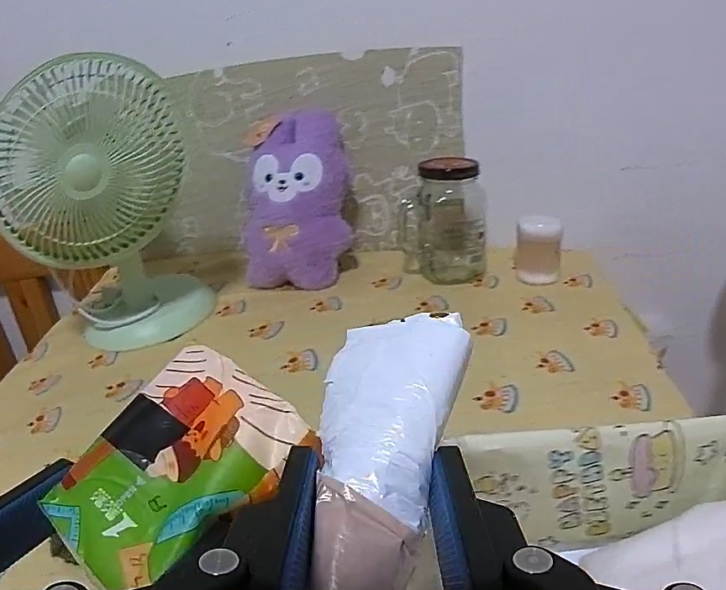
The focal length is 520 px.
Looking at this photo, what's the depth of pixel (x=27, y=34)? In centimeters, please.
61 cm
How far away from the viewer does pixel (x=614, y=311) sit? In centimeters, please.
52 cm
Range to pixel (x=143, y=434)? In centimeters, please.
13 cm
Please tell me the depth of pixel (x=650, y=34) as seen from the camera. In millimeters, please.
562 mm
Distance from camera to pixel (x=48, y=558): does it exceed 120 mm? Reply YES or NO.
YES
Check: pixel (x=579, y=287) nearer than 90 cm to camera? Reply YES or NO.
YES
